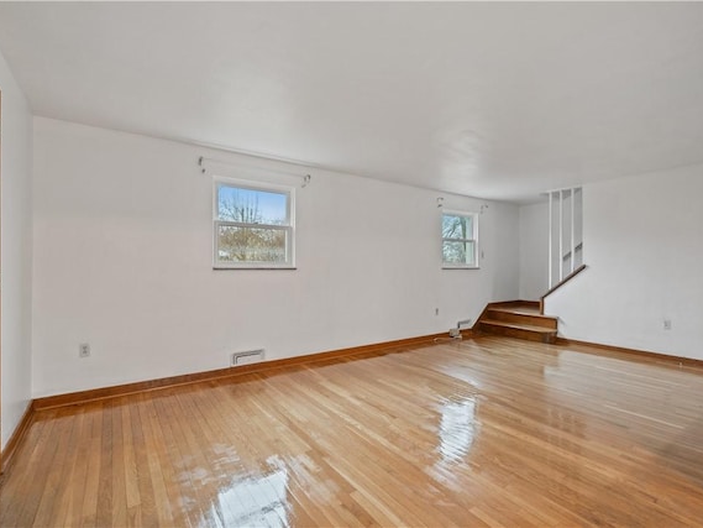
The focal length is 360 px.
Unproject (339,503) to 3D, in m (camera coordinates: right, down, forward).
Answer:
(-0.06, 1.17, 1.77)

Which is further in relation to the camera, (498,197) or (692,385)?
(498,197)

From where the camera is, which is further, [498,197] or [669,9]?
[498,197]

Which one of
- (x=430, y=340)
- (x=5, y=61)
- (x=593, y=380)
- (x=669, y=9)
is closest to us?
(x=669, y=9)

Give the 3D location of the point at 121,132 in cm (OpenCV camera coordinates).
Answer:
(-207, -118, 326)

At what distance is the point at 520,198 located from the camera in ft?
21.4

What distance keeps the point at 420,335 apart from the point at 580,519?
3924 mm

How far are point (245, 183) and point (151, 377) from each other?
7.03 ft

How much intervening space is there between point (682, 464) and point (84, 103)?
4633 millimetres

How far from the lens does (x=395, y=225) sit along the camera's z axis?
5.32 meters

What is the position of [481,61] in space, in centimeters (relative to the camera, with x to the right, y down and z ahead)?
(75, -117, 211)

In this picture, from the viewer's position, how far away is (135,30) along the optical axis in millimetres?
1847

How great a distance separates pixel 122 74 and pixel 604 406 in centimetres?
437

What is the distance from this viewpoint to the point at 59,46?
1.99 metres

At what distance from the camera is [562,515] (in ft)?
5.57

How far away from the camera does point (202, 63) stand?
2150mm

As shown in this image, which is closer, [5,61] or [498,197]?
[5,61]

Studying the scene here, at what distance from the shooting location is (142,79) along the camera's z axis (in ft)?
7.70

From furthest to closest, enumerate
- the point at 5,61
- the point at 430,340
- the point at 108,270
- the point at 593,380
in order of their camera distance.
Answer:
the point at 430,340, the point at 593,380, the point at 108,270, the point at 5,61

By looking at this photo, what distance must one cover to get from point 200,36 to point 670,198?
552 centimetres

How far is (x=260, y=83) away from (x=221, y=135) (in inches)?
44.6

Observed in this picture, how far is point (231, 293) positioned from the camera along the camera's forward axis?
151 inches

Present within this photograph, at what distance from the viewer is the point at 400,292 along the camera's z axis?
5.37m
